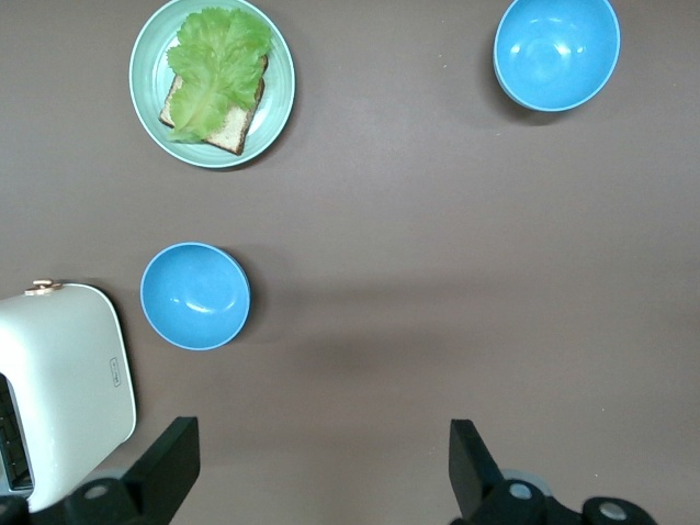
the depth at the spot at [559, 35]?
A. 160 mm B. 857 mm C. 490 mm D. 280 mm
C.
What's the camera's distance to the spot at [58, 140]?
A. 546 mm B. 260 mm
A.
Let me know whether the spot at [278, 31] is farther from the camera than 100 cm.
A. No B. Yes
A.
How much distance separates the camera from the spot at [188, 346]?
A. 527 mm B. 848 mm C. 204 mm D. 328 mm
A.
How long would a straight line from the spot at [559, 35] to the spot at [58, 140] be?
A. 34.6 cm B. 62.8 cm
B.
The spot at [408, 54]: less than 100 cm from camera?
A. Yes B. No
A.
